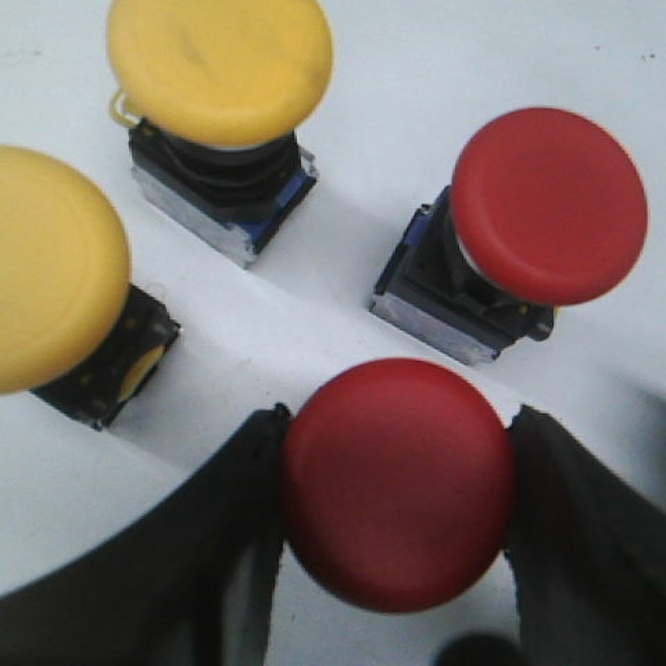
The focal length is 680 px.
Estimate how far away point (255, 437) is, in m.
0.11
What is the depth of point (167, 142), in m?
0.14
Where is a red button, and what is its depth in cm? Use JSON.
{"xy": [397, 454], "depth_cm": 10.7}
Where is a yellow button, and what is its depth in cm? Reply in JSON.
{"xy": [40, 235], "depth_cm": 10.2}
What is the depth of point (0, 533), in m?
0.16
